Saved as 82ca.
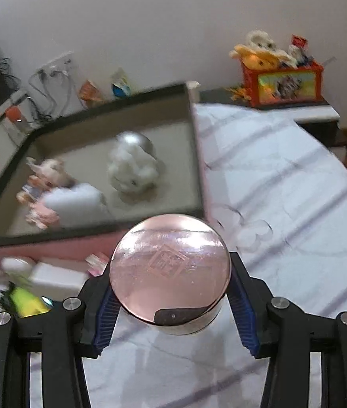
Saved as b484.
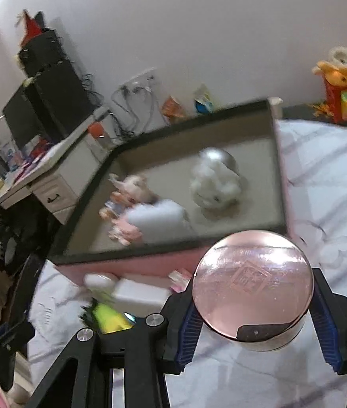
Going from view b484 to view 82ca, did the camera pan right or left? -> Right
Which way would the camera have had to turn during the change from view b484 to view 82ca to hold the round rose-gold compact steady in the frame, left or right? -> Left
